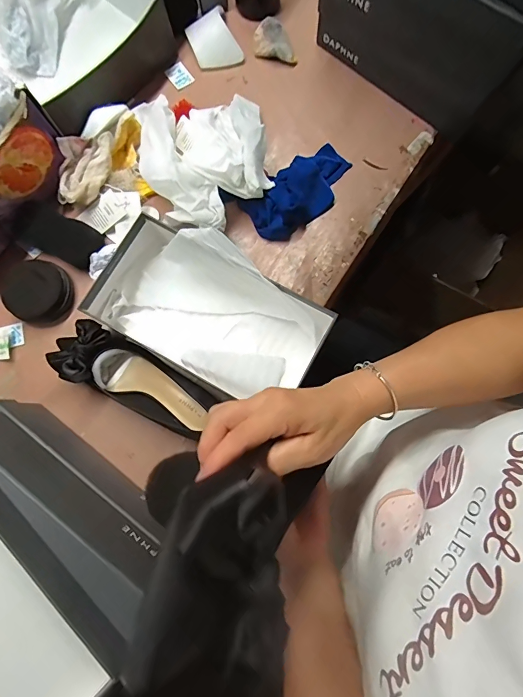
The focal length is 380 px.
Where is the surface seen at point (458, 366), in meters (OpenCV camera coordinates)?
(0.181, 0.016, 0.347)

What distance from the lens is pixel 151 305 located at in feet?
1.901

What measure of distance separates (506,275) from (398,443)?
0.985 m

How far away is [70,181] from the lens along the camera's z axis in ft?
1.868

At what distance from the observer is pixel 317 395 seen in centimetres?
30.3

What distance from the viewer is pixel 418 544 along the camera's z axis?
0.896 ft

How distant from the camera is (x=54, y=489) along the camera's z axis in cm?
40.8

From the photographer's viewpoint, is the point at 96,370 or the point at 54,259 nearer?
the point at 96,370

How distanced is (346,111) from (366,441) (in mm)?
520

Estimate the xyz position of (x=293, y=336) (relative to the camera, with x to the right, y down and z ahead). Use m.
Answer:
(0.046, -0.018, 0.534)

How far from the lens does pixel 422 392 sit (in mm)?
361

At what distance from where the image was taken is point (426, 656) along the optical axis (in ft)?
0.728

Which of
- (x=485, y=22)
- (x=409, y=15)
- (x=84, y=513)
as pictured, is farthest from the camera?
(x=409, y=15)

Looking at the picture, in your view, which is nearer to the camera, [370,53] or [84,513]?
[84,513]

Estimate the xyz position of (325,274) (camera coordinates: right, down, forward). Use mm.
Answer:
(96, -112, 571)

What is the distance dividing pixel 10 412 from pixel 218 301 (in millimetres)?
301

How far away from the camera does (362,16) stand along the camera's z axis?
0.532 m

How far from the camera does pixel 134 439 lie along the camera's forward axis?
561 mm

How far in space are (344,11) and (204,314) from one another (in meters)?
0.481

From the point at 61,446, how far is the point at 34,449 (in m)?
0.037

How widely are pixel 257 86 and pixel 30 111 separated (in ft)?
1.134

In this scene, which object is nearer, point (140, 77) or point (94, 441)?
point (94, 441)

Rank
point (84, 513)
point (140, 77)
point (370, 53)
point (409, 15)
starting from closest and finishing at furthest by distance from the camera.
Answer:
point (84, 513) < point (409, 15) < point (370, 53) < point (140, 77)
